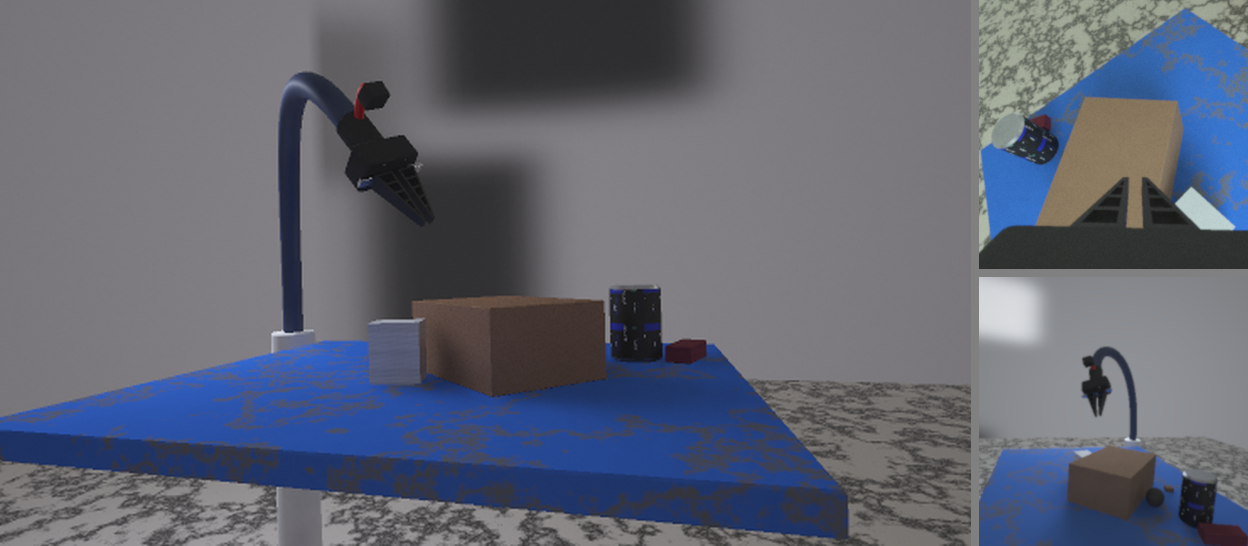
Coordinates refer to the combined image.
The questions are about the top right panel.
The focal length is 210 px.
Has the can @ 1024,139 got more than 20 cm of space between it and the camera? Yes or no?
Yes
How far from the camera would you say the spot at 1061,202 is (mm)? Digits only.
300
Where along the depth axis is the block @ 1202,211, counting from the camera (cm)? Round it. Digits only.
24
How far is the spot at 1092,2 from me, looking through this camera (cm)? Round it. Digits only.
235
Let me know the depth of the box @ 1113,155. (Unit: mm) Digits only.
299
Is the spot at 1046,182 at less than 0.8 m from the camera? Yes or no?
Yes
